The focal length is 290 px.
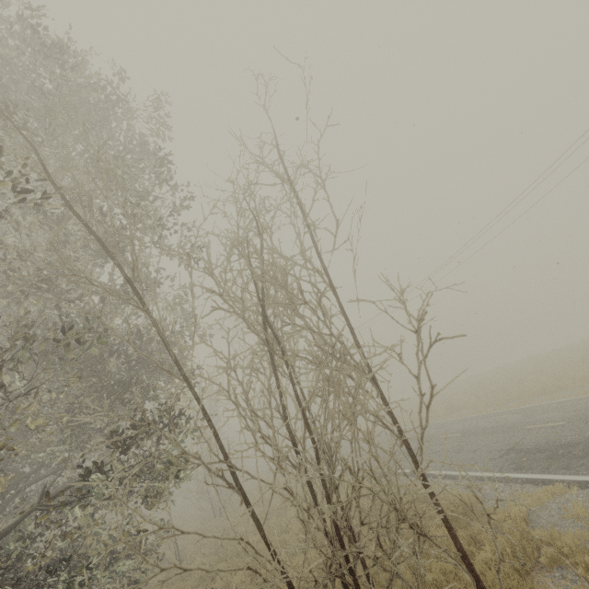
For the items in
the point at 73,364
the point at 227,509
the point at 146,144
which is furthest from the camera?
the point at 227,509

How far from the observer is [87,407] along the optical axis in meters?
8.79

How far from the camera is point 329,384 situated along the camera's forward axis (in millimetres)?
5414

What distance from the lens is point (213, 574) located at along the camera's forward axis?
10.8 meters

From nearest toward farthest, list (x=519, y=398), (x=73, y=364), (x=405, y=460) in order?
1. (x=73, y=364)
2. (x=405, y=460)
3. (x=519, y=398)

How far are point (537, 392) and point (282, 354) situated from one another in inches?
711

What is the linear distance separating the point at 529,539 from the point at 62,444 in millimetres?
11087

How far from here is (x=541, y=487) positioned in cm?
753

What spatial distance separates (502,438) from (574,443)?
10.3 ft

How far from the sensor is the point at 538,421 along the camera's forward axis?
37.6ft

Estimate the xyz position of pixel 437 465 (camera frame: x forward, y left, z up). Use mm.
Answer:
(11867, -5767, -6879)

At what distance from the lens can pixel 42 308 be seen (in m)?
8.77

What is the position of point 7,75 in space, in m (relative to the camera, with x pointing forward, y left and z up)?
(8.20, 7.98, 6.11)

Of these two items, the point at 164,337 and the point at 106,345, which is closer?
the point at 164,337

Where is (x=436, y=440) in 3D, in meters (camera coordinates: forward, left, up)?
(15.25, -7.36, -7.55)

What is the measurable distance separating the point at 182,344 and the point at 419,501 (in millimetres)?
8949

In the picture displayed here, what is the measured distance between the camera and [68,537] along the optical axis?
5992mm

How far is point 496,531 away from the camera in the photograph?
6656mm

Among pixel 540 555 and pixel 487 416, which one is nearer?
pixel 540 555

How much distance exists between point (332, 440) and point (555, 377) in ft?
60.3

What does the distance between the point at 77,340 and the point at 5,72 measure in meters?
7.55

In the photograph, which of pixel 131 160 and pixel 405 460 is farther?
pixel 405 460
